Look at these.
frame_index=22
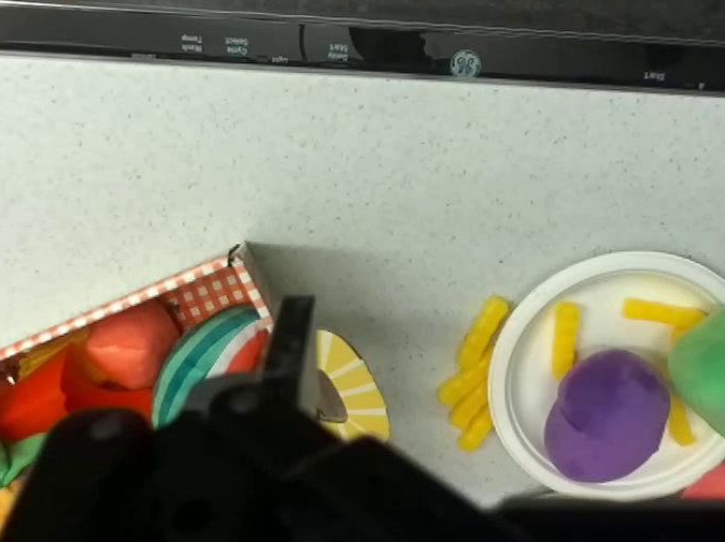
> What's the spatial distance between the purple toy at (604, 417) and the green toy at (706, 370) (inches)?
2.6
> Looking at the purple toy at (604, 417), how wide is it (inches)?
2.5
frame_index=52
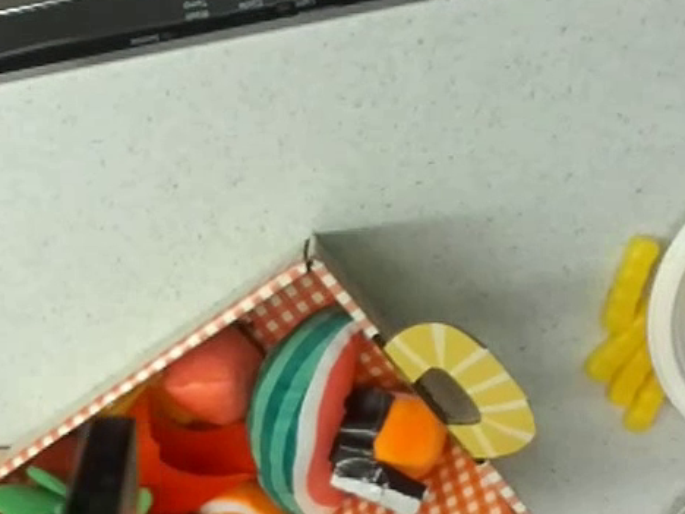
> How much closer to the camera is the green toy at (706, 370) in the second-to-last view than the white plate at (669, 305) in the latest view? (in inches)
3.0
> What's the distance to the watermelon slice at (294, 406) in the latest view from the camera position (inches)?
21.8
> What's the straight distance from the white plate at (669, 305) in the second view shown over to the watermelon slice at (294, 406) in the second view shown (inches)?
7.6
